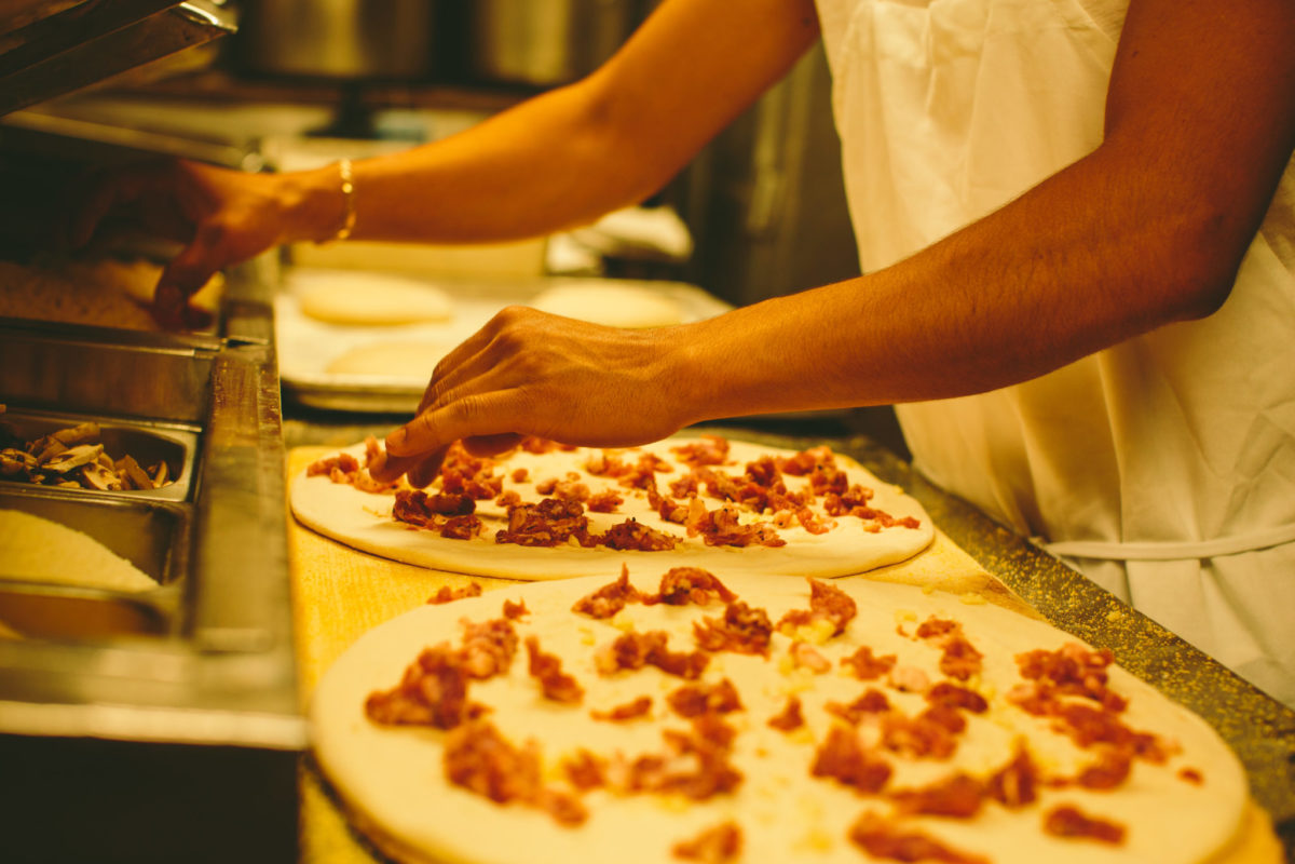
1. Which one is less deep in the scene, the gold bracelet @ (x=345, y=200) or the flattened dough round @ (x=564, y=563)? Reply in plain English.
The flattened dough round is in front.
2. Distance of the spot at pixel (x=1186, y=389) from the lens? Reply in plain English.
I'd estimate 816 mm.
3. closer one? the spot at pixel (x=596, y=193) / the spot at pixel (x=1113, y=536)
Reply in plain English.
The spot at pixel (x=1113, y=536) is the nearer one.
4. Guess how far the spot at pixel (x=1239, y=374) is from the lens. Reply in plain English.
792 mm from the camera.
5. How far from the flattened dough round @ (x=564, y=563) is the gold bracelet @ (x=345, y=200)? Reply in plain English.
That's roughly 383 mm.
